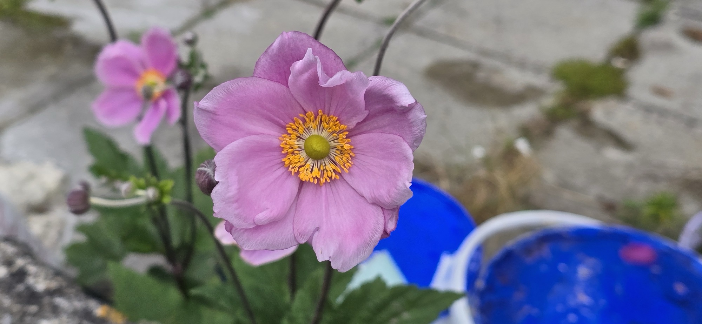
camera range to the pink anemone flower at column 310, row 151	7 in
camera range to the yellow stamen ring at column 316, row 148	7 in
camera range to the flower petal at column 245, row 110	7 in
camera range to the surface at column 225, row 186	6 in
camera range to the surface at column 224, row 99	6 in
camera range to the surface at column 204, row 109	6 in
